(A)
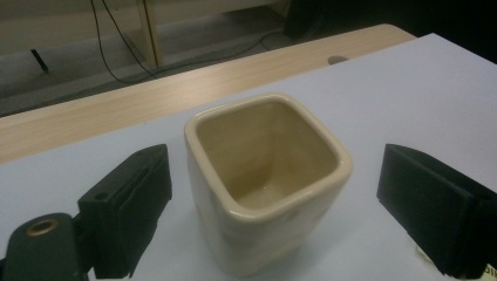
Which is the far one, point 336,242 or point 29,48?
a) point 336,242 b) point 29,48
b
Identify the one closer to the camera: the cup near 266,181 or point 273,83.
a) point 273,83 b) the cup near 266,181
b
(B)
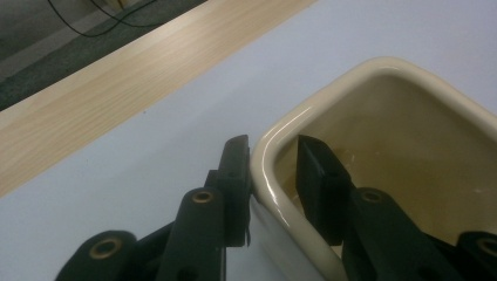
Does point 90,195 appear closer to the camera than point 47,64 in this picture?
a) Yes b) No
a
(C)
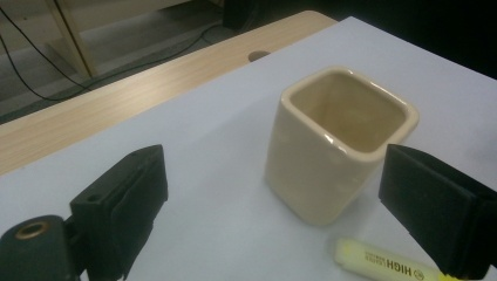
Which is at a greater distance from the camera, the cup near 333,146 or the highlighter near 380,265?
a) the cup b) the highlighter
b
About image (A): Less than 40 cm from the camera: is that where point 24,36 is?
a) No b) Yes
a
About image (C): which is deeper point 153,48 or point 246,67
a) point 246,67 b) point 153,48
b
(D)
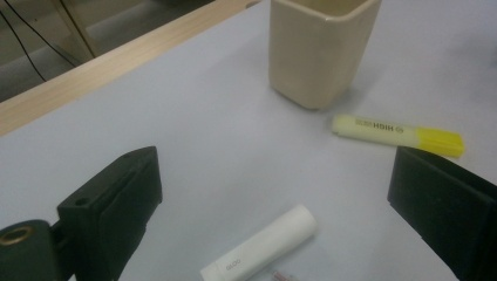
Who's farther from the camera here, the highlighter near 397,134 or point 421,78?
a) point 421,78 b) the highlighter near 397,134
a
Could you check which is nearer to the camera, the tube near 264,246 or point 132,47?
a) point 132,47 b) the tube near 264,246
b
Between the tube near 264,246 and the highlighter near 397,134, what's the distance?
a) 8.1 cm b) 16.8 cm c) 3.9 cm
b
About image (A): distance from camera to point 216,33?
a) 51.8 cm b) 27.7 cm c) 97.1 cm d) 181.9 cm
d
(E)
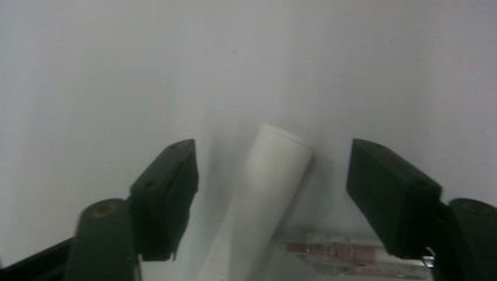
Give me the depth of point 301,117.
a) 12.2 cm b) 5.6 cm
a
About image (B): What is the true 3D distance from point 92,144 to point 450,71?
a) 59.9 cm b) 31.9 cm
b
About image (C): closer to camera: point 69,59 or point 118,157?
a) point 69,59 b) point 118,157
b
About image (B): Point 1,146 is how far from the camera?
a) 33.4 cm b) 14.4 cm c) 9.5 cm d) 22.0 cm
d
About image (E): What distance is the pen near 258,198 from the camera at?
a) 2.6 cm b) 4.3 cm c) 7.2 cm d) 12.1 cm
d
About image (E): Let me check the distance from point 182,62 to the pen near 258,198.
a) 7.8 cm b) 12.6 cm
a
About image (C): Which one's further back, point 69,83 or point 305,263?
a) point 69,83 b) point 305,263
a
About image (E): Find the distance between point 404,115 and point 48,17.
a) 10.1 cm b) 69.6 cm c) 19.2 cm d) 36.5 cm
c
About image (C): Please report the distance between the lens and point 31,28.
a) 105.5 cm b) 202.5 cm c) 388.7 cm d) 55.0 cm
a
